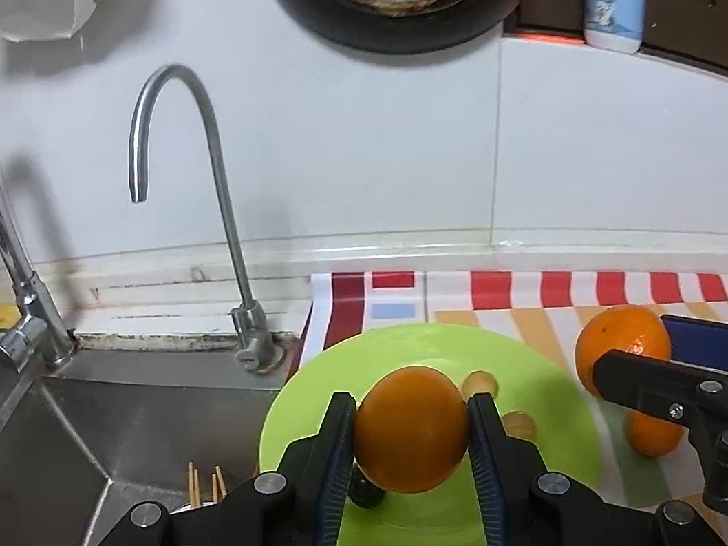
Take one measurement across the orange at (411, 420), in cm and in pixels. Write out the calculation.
True size ≈ 3.5 cm
Opposite edges: (411, 365), (411, 494)
Apparent size = 494 - 365 = 129 px
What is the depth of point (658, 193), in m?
0.39
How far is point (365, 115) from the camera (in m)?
0.34
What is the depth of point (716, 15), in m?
0.33
